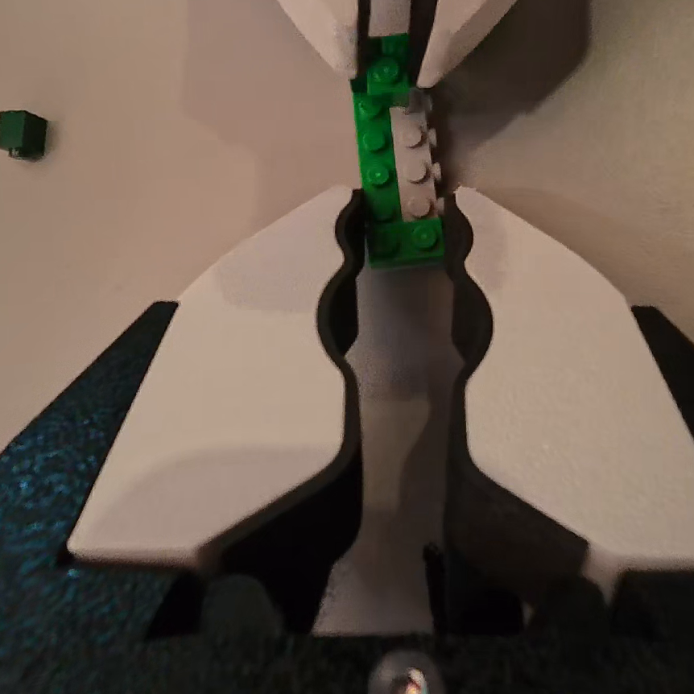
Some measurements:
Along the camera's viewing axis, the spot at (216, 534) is 7 cm out.
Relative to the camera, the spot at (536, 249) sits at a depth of 10 cm.
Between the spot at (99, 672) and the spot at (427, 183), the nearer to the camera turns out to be the spot at (99, 672).
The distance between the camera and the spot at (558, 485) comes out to 7 cm.
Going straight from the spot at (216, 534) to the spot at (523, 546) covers 3 cm.
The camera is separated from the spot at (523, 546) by 7 cm.
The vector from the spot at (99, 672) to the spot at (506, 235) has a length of 8 cm.
